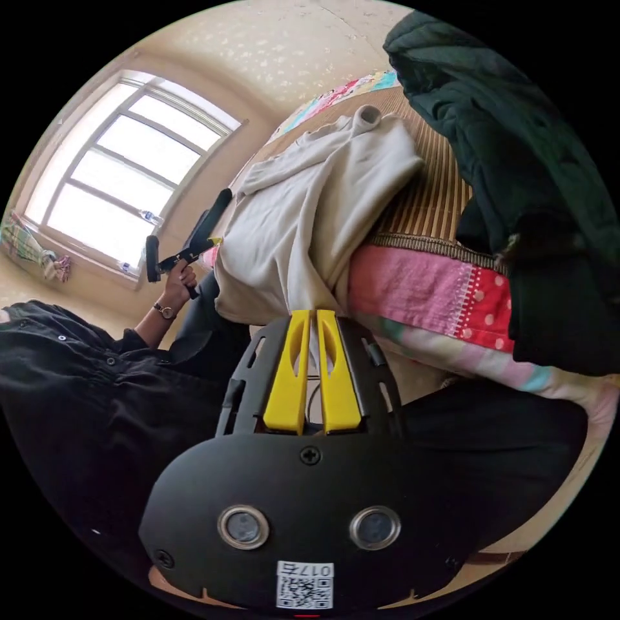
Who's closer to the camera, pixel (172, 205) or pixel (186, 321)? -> Pixel (186, 321)
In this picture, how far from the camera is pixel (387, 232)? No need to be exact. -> About 7 inches
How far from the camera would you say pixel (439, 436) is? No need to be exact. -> About 6 inches
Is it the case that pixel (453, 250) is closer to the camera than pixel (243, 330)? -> Yes
